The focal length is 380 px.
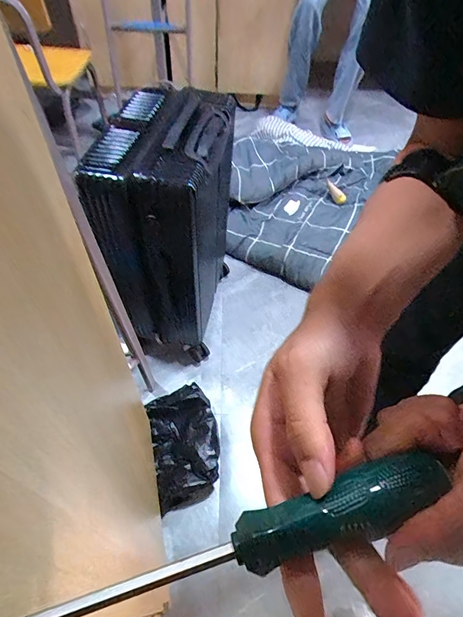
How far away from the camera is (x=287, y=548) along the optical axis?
15.9cm

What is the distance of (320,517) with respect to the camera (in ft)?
0.542

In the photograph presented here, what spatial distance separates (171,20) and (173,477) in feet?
4.927

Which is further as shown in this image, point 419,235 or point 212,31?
point 212,31

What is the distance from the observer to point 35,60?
1266 mm

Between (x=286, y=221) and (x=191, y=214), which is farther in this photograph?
(x=286, y=221)

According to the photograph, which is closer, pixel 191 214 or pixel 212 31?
pixel 191 214

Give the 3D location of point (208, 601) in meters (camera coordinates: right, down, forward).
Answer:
(-0.051, 0.636, 0.827)

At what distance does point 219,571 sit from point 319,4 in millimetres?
1924

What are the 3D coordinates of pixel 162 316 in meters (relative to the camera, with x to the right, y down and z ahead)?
(-0.194, 0.021, 1.073)

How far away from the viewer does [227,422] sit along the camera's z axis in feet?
3.505

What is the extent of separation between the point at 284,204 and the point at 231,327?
524 mm

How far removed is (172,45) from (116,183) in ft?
3.587

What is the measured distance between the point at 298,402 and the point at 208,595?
2.906 ft

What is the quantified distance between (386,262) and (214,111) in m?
0.739

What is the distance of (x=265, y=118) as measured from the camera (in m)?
1.787

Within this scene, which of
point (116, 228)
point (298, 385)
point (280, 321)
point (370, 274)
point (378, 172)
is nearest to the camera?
point (298, 385)

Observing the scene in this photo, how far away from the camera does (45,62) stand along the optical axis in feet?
4.353

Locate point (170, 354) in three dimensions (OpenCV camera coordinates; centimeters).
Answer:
(-18.4, 13.7, 113.9)

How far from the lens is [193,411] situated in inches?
39.33

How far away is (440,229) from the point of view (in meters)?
0.297

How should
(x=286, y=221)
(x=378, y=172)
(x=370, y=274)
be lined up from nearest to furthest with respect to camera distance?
(x=370, y=274) → (x=286, y=221) → (x=378, y=172)

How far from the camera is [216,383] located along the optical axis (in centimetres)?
113.5
